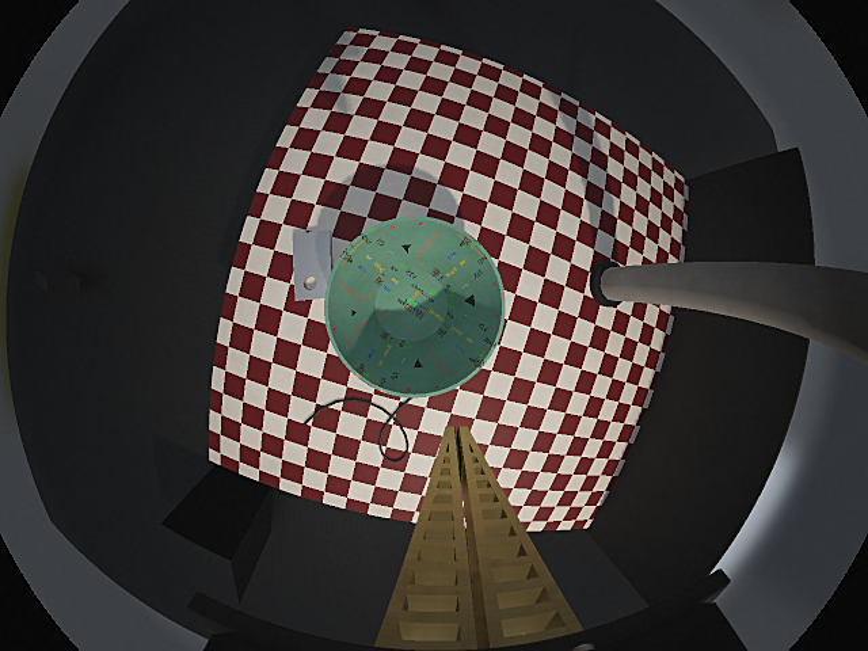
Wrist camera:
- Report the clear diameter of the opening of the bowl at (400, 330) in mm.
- ~215 millimetres
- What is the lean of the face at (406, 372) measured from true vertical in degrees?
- ~23°
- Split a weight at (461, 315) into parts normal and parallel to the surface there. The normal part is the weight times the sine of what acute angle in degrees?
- ~26°
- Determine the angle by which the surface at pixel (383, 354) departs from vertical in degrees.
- ~25°
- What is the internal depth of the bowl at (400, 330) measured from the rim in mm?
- ~116 millimetres
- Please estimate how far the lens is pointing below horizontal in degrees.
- ~81°
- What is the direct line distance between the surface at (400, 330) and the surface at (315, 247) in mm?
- ~191 millimetres
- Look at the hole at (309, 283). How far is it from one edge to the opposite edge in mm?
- ~22 millimetres
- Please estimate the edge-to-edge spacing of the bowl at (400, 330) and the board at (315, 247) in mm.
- ~53 millimetres
